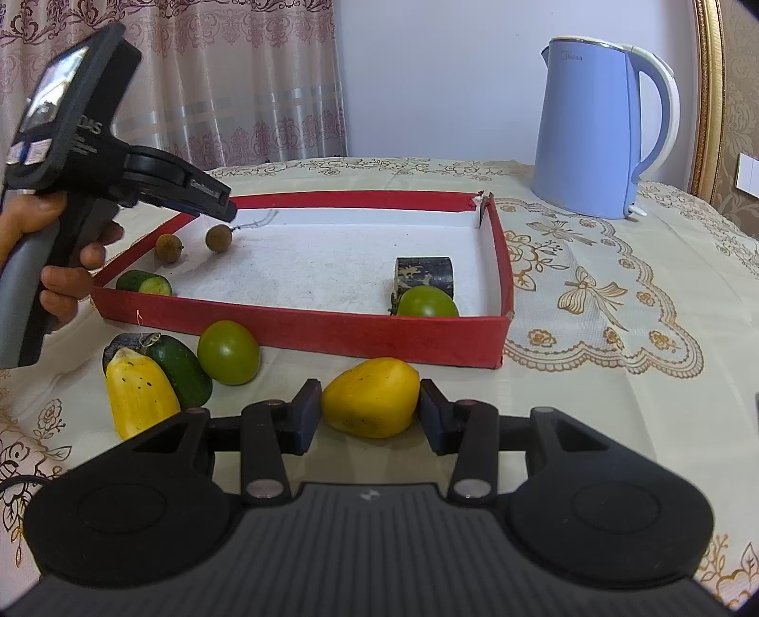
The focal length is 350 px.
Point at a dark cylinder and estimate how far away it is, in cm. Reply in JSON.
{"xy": [424, 275], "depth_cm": 20.4}
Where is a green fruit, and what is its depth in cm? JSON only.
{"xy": [427, 304], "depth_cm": 18.1}
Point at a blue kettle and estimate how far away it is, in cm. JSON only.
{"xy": [593, 128], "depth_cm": 32.7}
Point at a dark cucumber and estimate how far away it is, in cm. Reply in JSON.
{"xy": [178, 368], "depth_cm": 15.8}
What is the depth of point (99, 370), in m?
0.190
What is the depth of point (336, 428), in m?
0.143
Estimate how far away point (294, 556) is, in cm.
4.1
